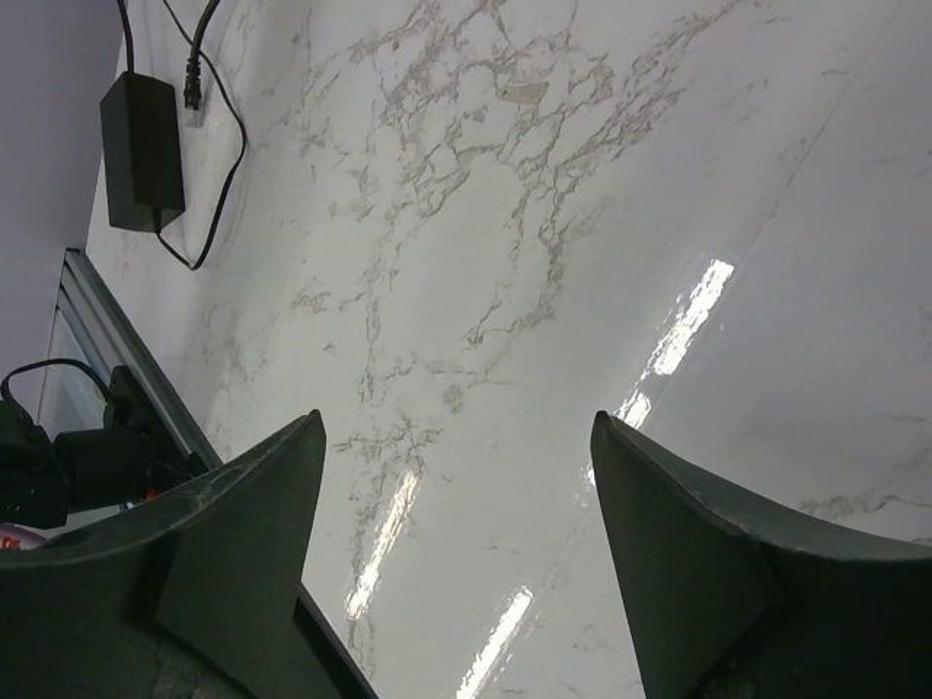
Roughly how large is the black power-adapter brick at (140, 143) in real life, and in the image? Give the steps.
Physical size ~ 11.9 cm
Endpoints: (135, 72), (148, 232)
Size in the image = sqrt((148 - 135)**2 + (232 - 72)**2) = 161 px
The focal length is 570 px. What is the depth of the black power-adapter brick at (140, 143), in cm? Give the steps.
Depth = focal length * physical size / size in the image = 570 * 11.9 / 161 = 42.1 cm
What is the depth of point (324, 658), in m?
0.331
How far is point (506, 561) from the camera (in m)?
0.245
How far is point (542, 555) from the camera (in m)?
0.233
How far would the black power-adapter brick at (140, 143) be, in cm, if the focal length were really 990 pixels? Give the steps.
Depth = focal length * physical size / size in the image = 990 * 11.9 / 161 = 73.2 cm
